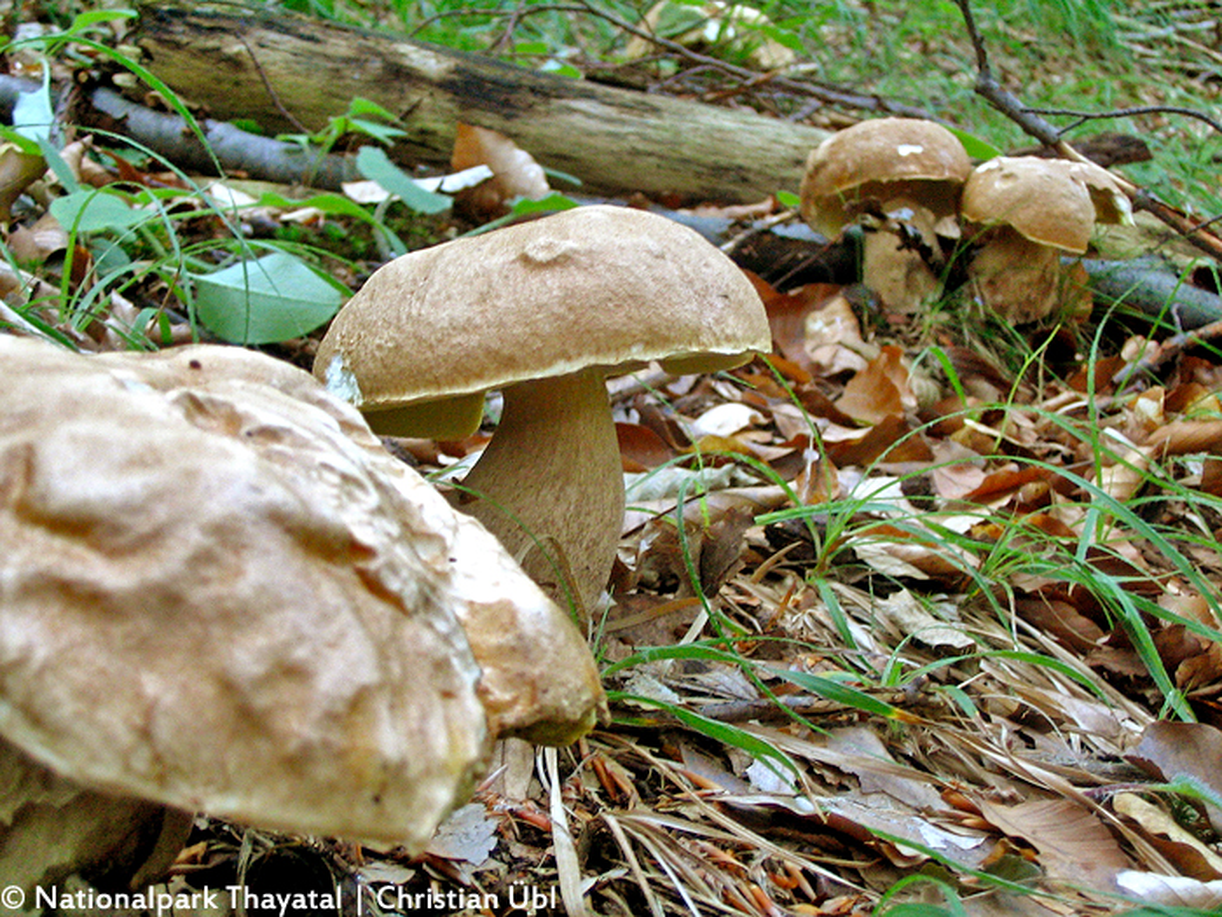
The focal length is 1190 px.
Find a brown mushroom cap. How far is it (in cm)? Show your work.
Pixel: (479, 570)
Edges: (189, 346), (597, 717)
Span in pixels = √((597 − 189)² + (717 − 346)²) = 551 px
Actual span ≈ 10.0 cm
Depth = focal length × actual span ÷ span in pixels = 1190 × 10.0 ÷ 551 = 21.6 cm
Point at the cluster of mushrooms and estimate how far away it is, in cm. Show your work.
Pixel: (955, 208)
Edges: (802, 184), (1130, 219)
Span in pixels = √((1130 − 802)² + (219 − 184)²) = 330 px
Actual span ≈ 17.1 cm
Depth = focal length × actual span ÷ span in pixels = 1190 × 17.1 ÷ 330 = 61.7 cm
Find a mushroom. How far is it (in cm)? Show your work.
Pixel: (542, 364)
Edges: (377, 430), (744, 280)
Span in pixels = √((744 − 377)² + (430 − 280)²) = 396 px
Actual span ≈ 9.9 cm
Depth = focal length × actual span ÷ span in pixels = 1190 × 9.9 ÷ 396 = 29.8 cm
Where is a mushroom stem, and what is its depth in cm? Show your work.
Pixel: (556, 484)
Edges: (549, 379), (562, 605)
Span in pixels = √((562 − 549)² + (605 − 379)²) = 226 px
Actual span ≈ 6.6 cm
Depth = focal length × actual span ÷ span in pixels = 1190 × 6.6 ÷ 226 = 34.8 cm
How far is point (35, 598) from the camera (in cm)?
17.6
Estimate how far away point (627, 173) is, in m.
0.709
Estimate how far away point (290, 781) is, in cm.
17.5
